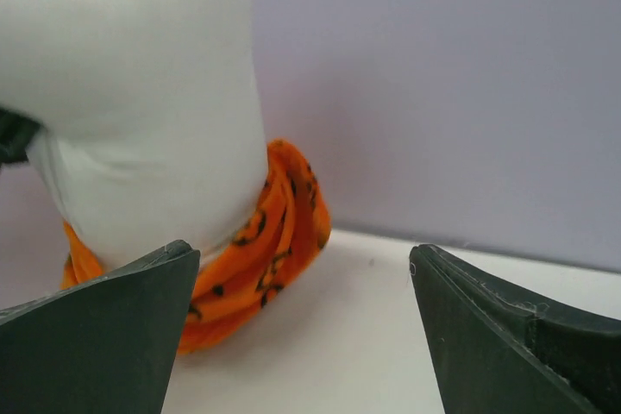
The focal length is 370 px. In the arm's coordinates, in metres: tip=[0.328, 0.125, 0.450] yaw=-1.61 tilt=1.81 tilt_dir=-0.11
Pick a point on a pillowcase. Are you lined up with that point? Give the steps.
Pillowcase: pixel (283, 233)
Spot straight below the gripper: below the picture
Error right in the picture ≈ -0.101 m
Error up in the picture ≈ 0.314 m
Picture right, in the arm's axes = (cos(yaw), sin(yaw)) = (cos(-1.61), sin(-1.61)) = (-0.039, -0.999)
Picture up, in the arm's axes = (-sin(yaw), cos(yaw)) = (0.999, -0.039)
Move = error right × picture right + error up × picture up = -0.101 × (-0.039, -0.999) + 0.314 × (0.999, -0.039) = (0.318, 0.089) m
Target = tip + move = (0.328, 0.125) + (0.318, 0.089) = (0.646, 0.214) m
Distance to move = √(0.318² + 0.089²) = 0.330 m
Lined up (within 0.02 m)? 0.330 ≥ 0.02, so no
